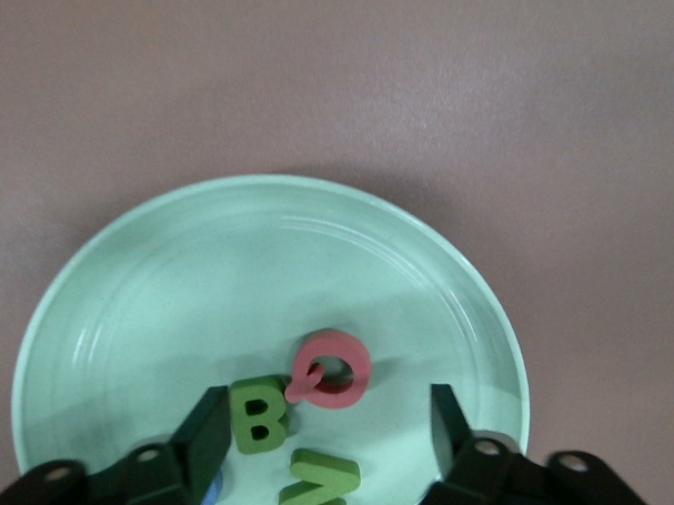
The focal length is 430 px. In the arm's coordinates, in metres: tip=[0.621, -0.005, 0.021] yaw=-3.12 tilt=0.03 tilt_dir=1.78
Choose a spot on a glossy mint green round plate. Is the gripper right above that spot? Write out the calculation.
Glossy mint green round plate: pixel (198, 292)
Spot straight below the gripper: (331, 385)
Error right in the image ≈ -0.053 m
Error up in the image ≈ 0.039 m
Image right, in the arm's axes = (cos(yaw), sin(yaw)) = (cos(-3.12), sin(-3.12)) = (-1.000, -0.022)
Image up, in the arm's axes = (-sin(yaw), cos(yaw)) = (0.022, -1.000)
Move = error right * image right + error up * image up = -0.053 * (-1.000, -0.022) + 0.039 * (0.022, -1.000) = (0.054, -0.038) m
Target = tip + move = (0.621, -0.005) + (0.054, -0.038) = (0.675, -0.043) m
Distance to move = sqrt(0.054^2 + (-0.038)^2) = 0.066 m
Lined up (within 0.02 m)? 0.066 >= 0.02, so no
